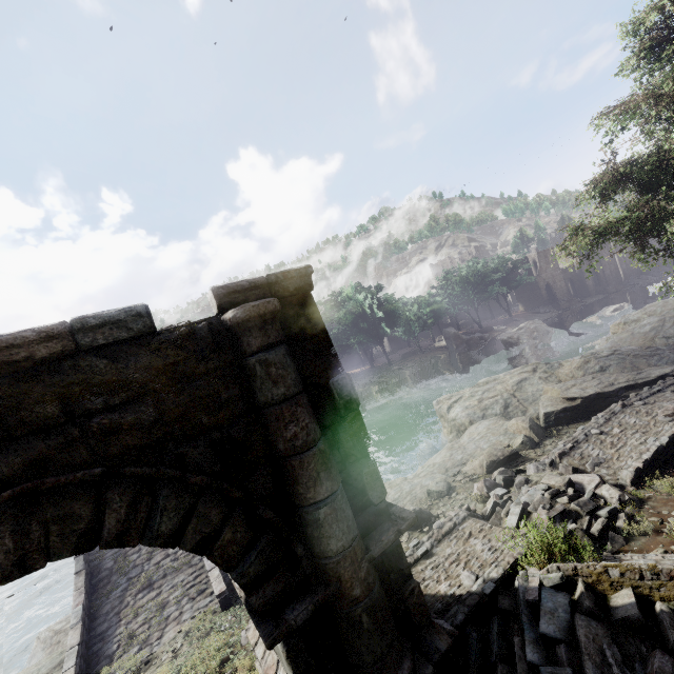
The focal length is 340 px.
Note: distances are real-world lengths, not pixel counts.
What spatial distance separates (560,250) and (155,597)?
1864cm

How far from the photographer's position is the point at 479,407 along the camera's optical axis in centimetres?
1686

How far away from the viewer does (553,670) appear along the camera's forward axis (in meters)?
4.08

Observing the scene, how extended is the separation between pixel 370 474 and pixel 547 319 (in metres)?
61.1

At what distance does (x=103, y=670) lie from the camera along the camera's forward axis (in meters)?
9.06

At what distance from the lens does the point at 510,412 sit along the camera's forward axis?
16.0 m

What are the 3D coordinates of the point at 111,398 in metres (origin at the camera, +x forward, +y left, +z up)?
(3.36, 2.25, -0.61)

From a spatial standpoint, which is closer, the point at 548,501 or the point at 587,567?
the point at 587,567

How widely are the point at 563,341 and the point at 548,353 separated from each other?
7.53 m

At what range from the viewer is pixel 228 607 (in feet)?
31.4

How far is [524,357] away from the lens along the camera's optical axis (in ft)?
120

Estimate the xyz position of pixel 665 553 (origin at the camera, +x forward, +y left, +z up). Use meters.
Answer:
(5.44, -5.30, -3.49)

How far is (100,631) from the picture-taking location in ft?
33.6

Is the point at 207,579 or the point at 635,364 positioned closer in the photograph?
the point at 207,579

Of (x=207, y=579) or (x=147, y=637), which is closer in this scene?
(x=147, y=637)

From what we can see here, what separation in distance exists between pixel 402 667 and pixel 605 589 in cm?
330

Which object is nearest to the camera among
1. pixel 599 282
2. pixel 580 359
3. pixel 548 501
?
pixel 548 501

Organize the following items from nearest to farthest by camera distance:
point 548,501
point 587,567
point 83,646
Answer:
point 587,567, point 548,501, point 83,646

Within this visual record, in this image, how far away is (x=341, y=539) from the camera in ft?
13.0

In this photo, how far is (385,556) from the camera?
464 cm

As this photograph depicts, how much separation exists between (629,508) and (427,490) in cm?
505

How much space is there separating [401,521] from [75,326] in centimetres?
450

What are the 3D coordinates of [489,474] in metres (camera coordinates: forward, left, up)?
(10.69, -4.83, -4.36)
